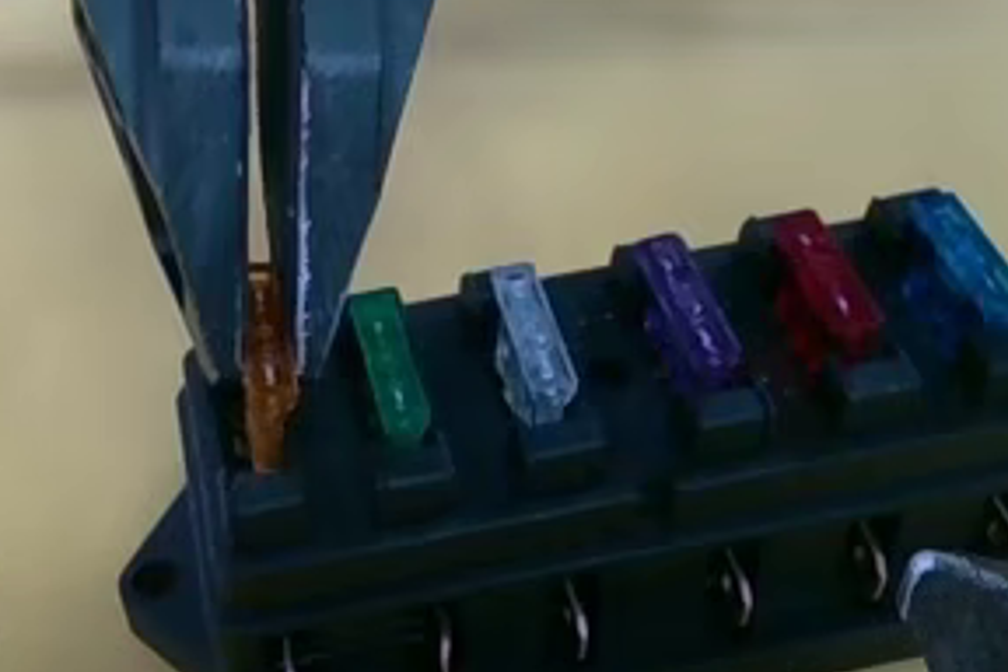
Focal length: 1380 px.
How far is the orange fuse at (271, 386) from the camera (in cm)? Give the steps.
Physical size ≈ 2.1 cm
Edge pixels: (271, 267), (271, 470)
Size in pixels = 470 − 267 = 203 px
Distance = focal length × physical size ÷ size in pixels = 1380 × 2.1 ÷ 203 = 14.3 cm
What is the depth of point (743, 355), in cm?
15.1
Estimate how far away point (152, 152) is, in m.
0.127
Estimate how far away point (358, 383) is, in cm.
14.9
